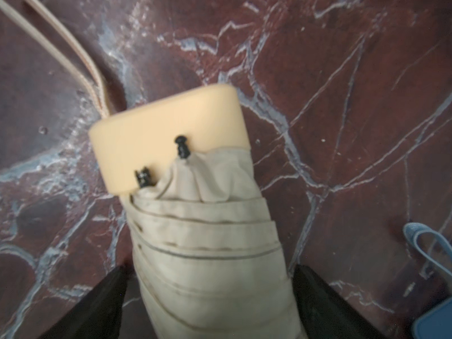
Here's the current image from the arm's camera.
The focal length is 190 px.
[INFO] Wrist image vertical direction from the tool axis for the smooth matt plastic handle at 167,129: up
[INFO] the smooth matt plastic handle at 167,129 offset left or right of the gripper (inches): left: 0.6
